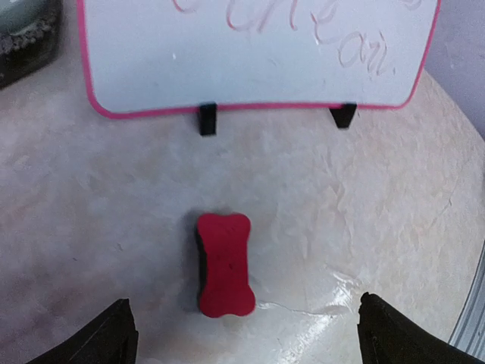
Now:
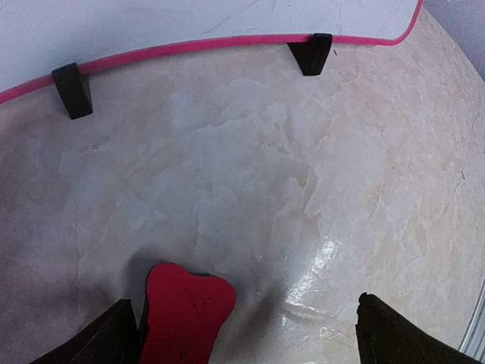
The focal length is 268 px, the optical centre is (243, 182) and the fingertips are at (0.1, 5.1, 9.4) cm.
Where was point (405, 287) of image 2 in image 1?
[403, 268]
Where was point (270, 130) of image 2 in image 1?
[318, 159]
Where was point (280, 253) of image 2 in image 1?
[322, 229]
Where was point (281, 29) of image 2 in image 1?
[328, 98]
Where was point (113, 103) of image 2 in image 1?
[228, 131]
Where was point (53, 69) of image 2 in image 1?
[199, 102]
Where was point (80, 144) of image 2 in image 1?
[207, 151]
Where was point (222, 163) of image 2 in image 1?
[291, 174]
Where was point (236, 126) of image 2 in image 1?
[299, 154]
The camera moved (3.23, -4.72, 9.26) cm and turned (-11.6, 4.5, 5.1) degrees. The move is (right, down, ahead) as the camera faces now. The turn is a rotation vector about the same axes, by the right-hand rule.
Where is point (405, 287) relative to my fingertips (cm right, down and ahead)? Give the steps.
Match in image 1: (403, 268)
Lens distortion: significant, but it mostly cancels in the depth
Without the rotation = (403, 268) rotated by (11.6, -4.5, -5.1) degrees = (375, 196)
Disparity in y = 196 - 287 = -91 px
Pixels from centre = 196 - 182 = 14 px
Depth = (focal length × move down - pixels from centre × move ahead) / disparity = (268 × (-4.72) - 14 × 9.26) / (-91) = (-1264.96 - 129.64) / (-91) = -1394.6 / (-91) = 15.3 cm
Right of the camera ≈ 11.2 cm
Down from the camera ≈ 7.3 cm
From the fingertips = (right, down, depth) - fingertips = (11.2, 7.3, 15.3) - (0.1, 5.1, 9.4) = (11.1, 2.2, 5.9) cm
Would closing now pinch that exact spot? no
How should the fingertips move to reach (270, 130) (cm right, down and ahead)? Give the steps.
Match in image 1: (318, 159)
Lens distortion: small
Without the rotation = (318, 159) rotated by (11.6, -4.5, -5.1) degrees = (293, 98)
Disparity in y = 98 - 130 = -32 px
Pixels from centre = 98 - 182 = -84 px
Depth = (focal length × move down - pixels from centre × move ahead) / disparity = (268 × (-4.72) - (-84) × 9.26) / (-32) = (-1264.96 - (-777.84)) / (-32) = -487.12 / (-32) = 15.2 cm
Right of the camera = (x - centre x) × depth / focal length = (270 - 243) × 15.2 / 268 = 1.5 cm
Down from the camera = (y - centre y) × depth / focal length = (130 - 182) × 15.2 / 268 = -2.9 cm
From the fingertips = (right, down, depth) - fingertips = (1.5, -2.9, 15.2) - (0.1, 5.1, 9.4) = (1.4, -8.0, 5.8) cm
Would closing now pinch that exact spot? no
